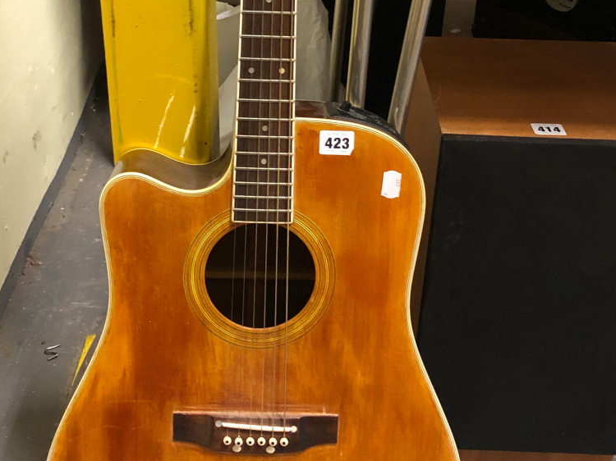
physical length of the guitar bridge seen at (255, 431): 16 cm
